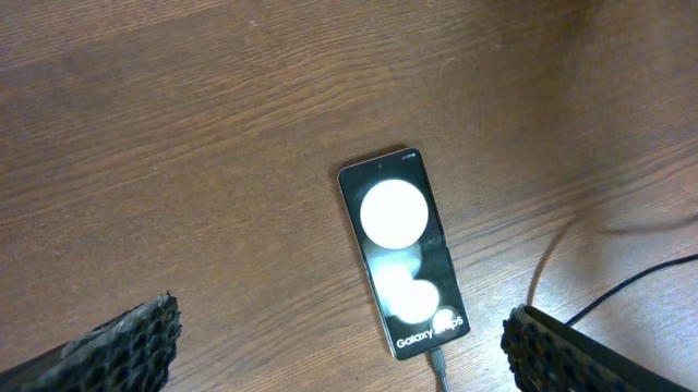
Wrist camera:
Going 100 mm along the direction the fingers point: short of the phone at (404, 253) still?
Options: No | Yes
Yes
The phone at (404, 253), left of the hand or right of it?
Options: right | left
right
